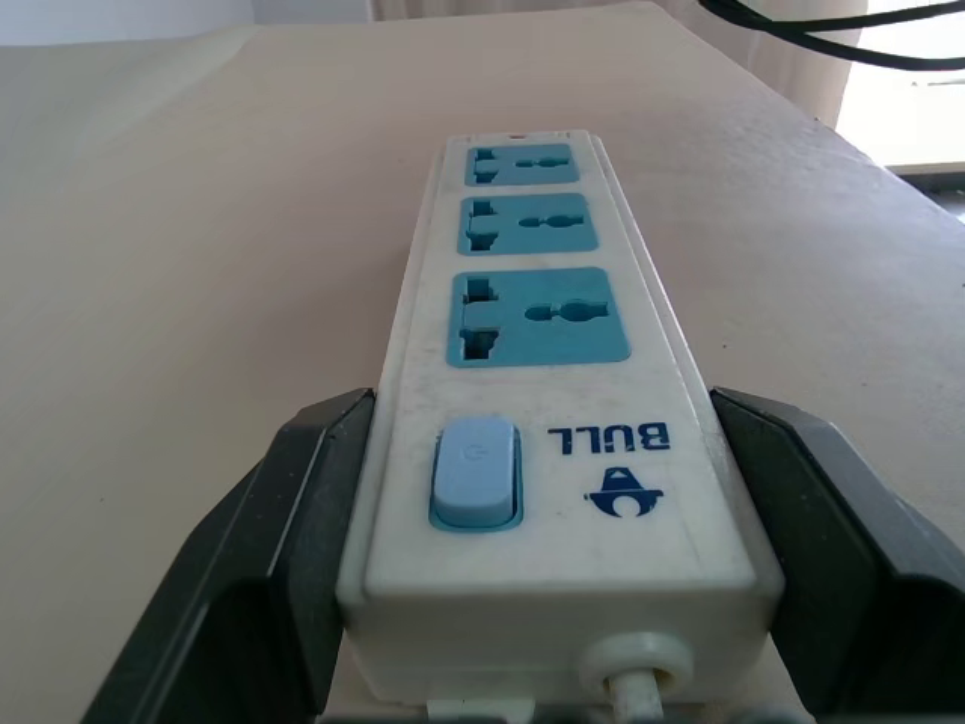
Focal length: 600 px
What's the actual width across the blue switch at [477, 459]? (in cm) No need to be exact.

I'd estimate 1cm.

what is distance of the blue switch at [477, 459] to the camera
(in cm) No need to be exact.

Around 8cm.

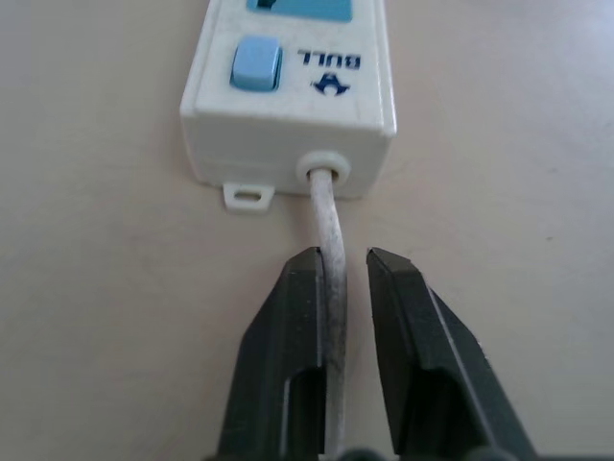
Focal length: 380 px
what is distance of the blue switch at [256, 66] to the camera
(in cm) No need to be exact.

Around 10cm.

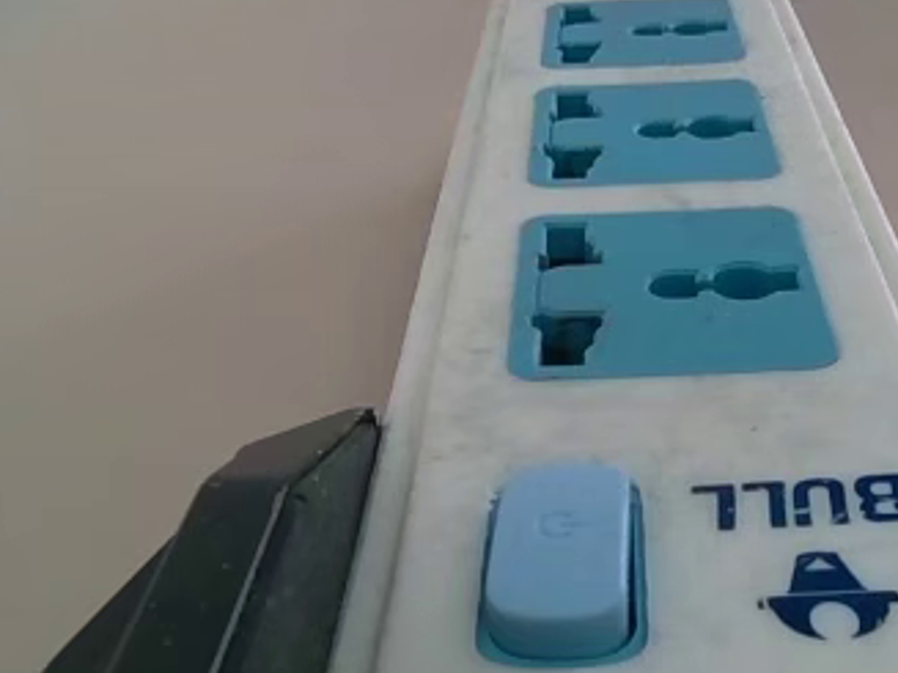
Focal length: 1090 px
what is distance of the blue switch at [564, 531] to the camera
(in cm) No need to be exact.

Around 8cm.

